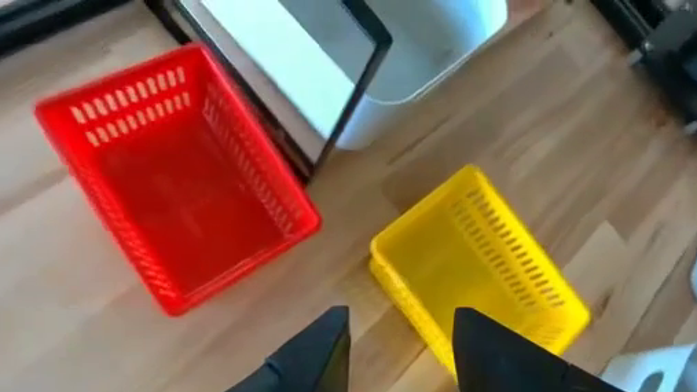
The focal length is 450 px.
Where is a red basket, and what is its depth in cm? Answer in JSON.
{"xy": [180, 171], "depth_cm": 33.0}
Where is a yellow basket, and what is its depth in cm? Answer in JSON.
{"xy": [458, 256], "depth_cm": 38.4}
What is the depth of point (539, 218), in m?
0.422
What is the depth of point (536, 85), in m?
0.461
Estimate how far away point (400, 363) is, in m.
0.348
